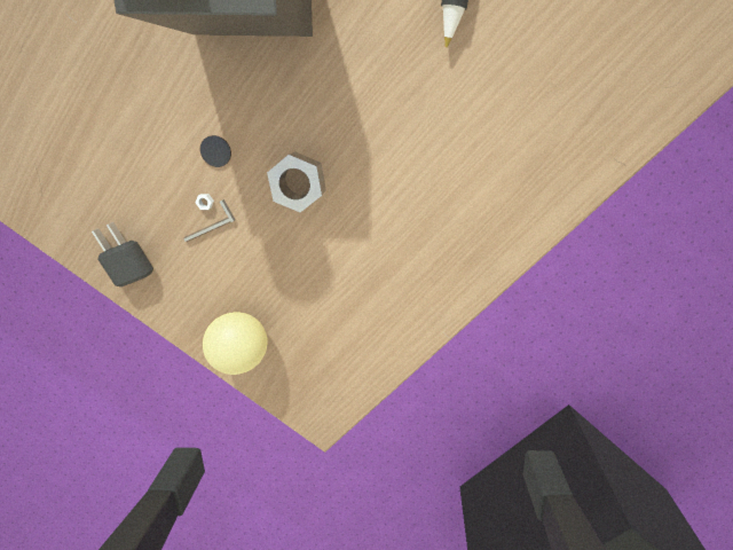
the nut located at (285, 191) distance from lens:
300 mm
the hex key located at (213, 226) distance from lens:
321 mm
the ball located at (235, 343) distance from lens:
312 mm
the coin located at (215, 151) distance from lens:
303 mm
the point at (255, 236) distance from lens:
325 mm
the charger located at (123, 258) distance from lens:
322 mm
